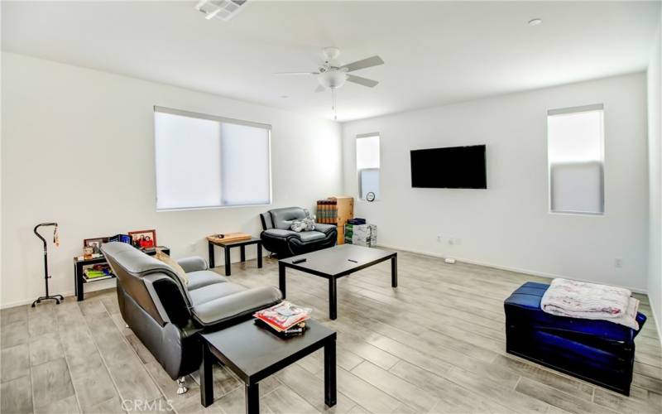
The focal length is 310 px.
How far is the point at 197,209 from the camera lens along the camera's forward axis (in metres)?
4.90

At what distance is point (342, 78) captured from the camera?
334cm

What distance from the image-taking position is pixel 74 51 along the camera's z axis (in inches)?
132

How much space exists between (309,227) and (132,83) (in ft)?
11.2

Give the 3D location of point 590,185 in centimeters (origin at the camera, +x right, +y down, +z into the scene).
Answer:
(355, -30, 427)

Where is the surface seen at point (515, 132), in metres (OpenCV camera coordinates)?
(2.85, -1.16, 4.82)

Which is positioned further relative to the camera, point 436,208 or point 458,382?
point 436,208

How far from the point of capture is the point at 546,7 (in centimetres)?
251

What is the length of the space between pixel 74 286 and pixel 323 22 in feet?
13.8

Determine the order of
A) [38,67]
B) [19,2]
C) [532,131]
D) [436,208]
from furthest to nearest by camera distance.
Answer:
[436,208]
[532,131]
[38,67]
[19,2]

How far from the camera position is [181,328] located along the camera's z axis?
192 centimetres

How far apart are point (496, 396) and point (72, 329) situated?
11.8ft

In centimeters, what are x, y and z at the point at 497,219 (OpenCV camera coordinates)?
(271, 21, 508)

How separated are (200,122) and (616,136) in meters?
5.82

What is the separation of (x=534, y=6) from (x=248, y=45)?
8.35 ft

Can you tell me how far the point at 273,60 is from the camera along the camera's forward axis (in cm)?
354

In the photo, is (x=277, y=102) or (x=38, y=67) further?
(x=277, y=102)

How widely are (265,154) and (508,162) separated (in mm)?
4154

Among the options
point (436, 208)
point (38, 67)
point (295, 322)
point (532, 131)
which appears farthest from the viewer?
point (436, 208)

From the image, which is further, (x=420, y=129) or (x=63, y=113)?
(x=420, y=129)

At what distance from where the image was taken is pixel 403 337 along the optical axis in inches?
110

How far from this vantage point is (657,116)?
298 centimetres

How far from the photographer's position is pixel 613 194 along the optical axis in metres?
4.05
